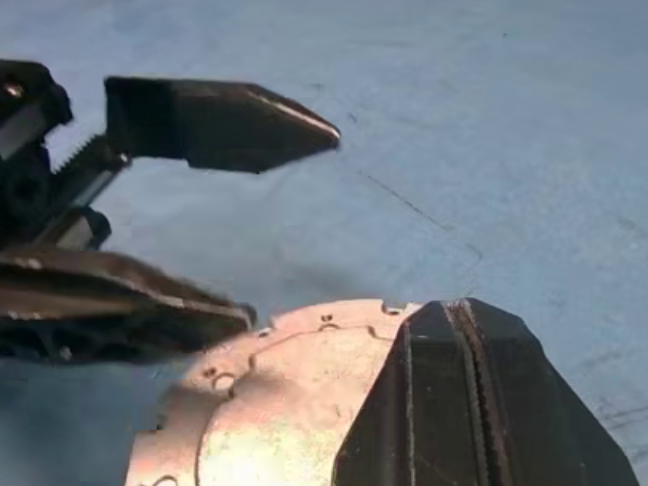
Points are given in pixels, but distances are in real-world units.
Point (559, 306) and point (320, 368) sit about 10.4 centimetres from each other.
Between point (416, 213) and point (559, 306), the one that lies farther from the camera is point (416, 213).
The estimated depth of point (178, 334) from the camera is 12.8 centimetres.
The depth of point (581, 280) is 20.9 centimetres.
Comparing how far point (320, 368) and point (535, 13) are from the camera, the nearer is point (320, 368).
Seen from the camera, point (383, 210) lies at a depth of 25.5 centimetres.
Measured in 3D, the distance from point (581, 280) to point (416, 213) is 7.0 centimetres.
